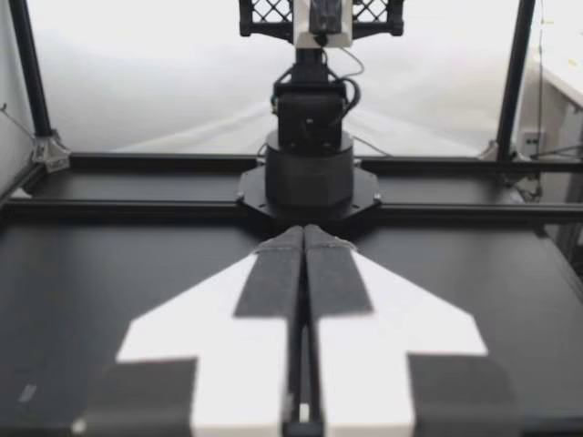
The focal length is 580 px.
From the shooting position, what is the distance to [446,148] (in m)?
1.007

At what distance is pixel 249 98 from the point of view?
103.1cm

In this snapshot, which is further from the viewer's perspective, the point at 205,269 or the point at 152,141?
the point at 152,141

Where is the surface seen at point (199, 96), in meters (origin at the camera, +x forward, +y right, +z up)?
(1.022, -0.193, 0.210)

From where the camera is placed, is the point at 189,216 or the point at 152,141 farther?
the point at 152,141

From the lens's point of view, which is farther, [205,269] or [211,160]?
[211,160]

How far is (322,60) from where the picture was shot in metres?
0.653

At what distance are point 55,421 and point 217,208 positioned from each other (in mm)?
375

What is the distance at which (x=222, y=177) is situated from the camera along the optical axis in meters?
0.911

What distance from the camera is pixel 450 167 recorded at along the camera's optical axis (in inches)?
36.49

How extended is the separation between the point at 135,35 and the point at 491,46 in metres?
0.576

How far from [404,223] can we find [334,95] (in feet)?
0.704

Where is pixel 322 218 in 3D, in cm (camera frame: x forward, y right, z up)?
(73.5, 1.7, -0.4)

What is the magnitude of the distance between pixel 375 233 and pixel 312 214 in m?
0.086

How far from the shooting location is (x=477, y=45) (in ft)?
3.033

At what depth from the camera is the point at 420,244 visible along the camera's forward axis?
732mm

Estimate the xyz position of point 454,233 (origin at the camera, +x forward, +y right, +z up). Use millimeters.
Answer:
(756, 188, -24)

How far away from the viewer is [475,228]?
768 millimetres

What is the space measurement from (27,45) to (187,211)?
1.192 feet

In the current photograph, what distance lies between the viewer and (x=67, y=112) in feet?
3.326

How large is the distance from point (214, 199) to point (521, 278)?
0.429 meters
